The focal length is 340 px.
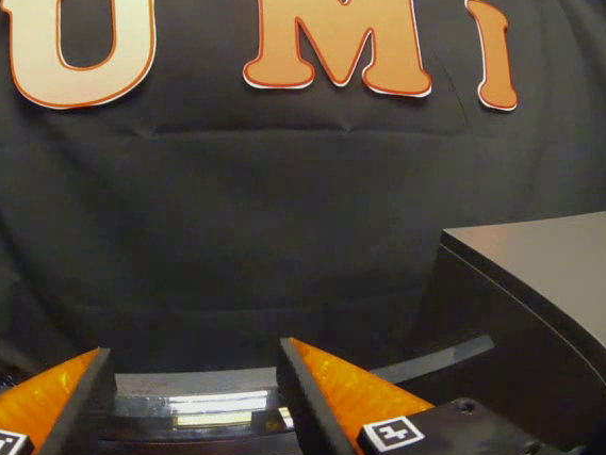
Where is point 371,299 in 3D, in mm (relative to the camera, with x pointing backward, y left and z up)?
(-724, -156, -177)

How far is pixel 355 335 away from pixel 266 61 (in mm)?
663

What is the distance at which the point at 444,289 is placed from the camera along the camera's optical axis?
12.11 inches

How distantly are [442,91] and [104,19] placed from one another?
63.5cm

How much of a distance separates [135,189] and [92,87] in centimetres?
21.2

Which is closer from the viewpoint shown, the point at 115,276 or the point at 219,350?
the point at 115,276

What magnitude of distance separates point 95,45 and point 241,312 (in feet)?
2.046

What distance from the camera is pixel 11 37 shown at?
13.32 inches

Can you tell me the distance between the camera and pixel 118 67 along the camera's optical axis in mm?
426

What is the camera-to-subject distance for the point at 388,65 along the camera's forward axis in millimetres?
546

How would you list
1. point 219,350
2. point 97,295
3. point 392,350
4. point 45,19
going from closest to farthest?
1. point 45,19
2. point 97,295
3. point 219,350
4. point 392,350

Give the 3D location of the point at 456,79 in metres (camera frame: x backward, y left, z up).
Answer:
(-0.592, -0.346, 0.325)

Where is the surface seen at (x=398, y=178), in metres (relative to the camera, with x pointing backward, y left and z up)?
(-0.632, -0.188, 0.101)

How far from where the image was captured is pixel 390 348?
2.657 ft

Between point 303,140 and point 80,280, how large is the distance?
0.509 meters

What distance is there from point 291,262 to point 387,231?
0.202 m

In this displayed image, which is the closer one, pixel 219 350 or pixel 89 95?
pixel 89 95

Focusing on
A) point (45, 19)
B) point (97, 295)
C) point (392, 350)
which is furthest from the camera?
point (392, 350)

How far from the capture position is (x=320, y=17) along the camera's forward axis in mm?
482

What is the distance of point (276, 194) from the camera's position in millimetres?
579

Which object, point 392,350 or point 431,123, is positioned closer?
point 431,123

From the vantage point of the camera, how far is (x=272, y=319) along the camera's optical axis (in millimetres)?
678

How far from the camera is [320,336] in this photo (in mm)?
729
